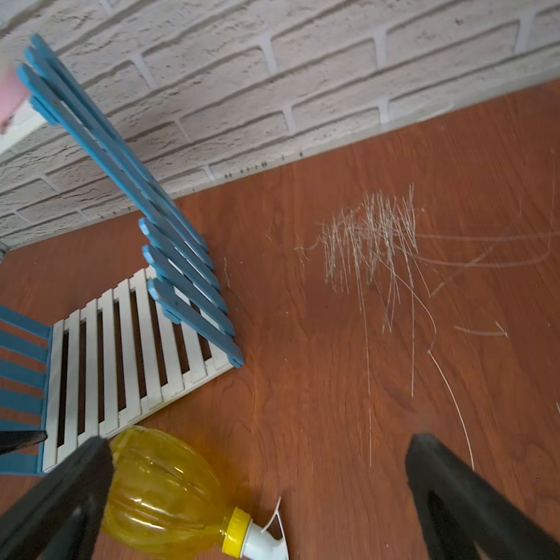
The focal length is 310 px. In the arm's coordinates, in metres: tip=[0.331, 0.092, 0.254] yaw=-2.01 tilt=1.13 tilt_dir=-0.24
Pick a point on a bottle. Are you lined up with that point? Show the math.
Bottle: at (170, 512)
Where the gripper would land, going straight down: (368, 500)
Error right in the image ≈ -0.155 m
Error up in the image ≈ -0.010 m
Image right, in the arm's axes = (cos(yaw), sin(yaw)) = (cos(-2.01), sin(-2.01)) = (-0.425, -0.905)
Image up, in the arm's axes = (-sin(yaw), cos(yaw)) = (0.905, -0.425)
Move = error right * image right + error up * image up = -0.155 * (-0.425, -0.905) + (-0.010) * (0.905, -0.425) = (0.057, 0.145) m
Goal = tip + move = (0.331, 0.092) + (0.057, 0.145) = (0.388, 0.237) m
Length of the move = sqrt(0.057^2 + 0.145^2) = 0.156 m
Lined up (within 0.02 m)? 0.156 >= 0.02, so no
